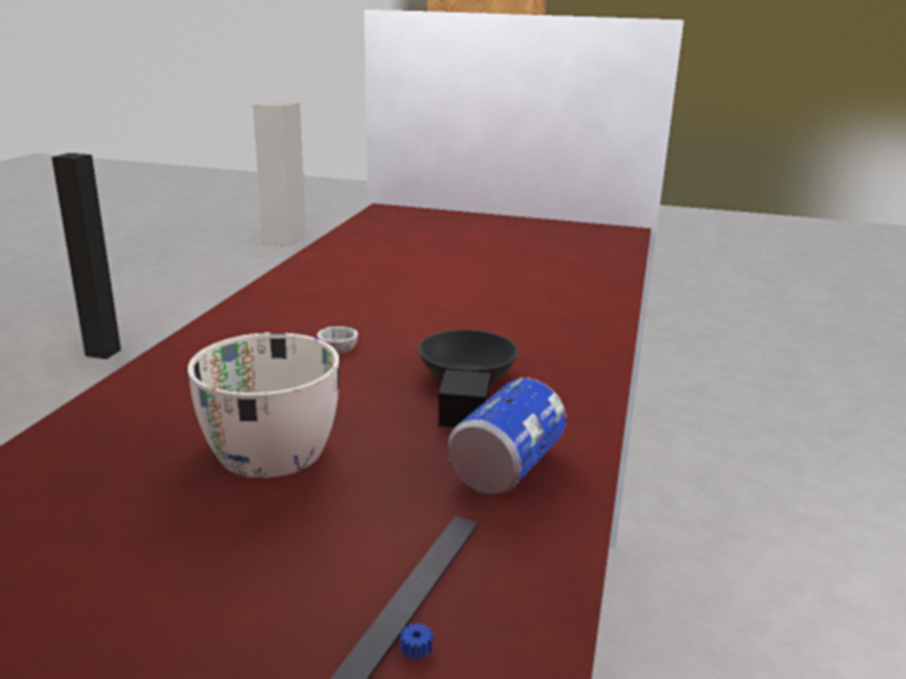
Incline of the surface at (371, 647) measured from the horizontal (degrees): 0 deg
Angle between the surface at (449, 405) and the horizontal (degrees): 90 deg
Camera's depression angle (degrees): 23 deg
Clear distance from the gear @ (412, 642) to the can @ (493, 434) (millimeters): 177 mm
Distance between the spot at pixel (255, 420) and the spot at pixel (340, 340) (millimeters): 342 mm
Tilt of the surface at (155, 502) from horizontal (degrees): 0 deg
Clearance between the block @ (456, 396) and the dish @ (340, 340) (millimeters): 174 mm
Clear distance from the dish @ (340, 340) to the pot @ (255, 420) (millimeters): 168 mm
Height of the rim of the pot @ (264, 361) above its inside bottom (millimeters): 93 mm
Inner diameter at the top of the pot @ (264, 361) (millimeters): 132 mm
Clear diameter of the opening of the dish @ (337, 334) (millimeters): 44 mm
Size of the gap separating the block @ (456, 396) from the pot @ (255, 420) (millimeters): 107 mm
